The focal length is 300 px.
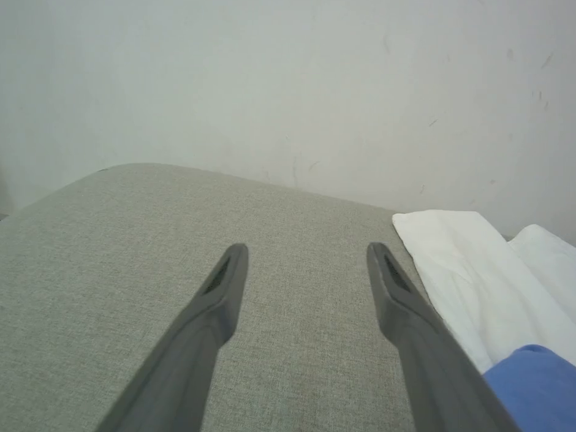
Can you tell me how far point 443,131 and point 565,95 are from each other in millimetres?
212

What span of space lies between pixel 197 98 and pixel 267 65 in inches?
6.39

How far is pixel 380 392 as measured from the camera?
20.4cm

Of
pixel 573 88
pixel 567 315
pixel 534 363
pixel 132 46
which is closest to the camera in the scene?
pixel 534 363

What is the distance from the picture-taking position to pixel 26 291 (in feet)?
0.860

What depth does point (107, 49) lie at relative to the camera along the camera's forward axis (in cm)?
60.1

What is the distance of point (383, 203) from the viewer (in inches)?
25.44

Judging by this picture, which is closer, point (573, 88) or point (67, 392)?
point (67, 392)

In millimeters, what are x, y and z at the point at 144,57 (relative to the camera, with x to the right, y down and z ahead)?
(-277, -307, 593)

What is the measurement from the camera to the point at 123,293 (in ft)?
0.875

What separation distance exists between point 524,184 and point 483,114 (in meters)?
0.177

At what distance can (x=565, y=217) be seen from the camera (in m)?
0.567

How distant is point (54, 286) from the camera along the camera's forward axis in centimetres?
26.9

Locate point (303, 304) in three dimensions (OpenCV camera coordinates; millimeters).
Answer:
(14, 78, 266)

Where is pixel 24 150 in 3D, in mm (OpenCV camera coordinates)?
(-655, -164, 784)

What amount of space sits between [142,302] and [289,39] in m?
0.477

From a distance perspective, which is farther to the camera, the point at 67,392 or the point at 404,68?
the point at 404,68

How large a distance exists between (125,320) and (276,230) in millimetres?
173

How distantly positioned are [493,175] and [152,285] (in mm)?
616

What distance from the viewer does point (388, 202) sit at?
642 mm

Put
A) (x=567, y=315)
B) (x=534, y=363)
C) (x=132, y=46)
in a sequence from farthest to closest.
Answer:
1. (x=132, y=46)
2. (x=567, y=315)
3. (x=534, y=363)

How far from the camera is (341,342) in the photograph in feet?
0.771
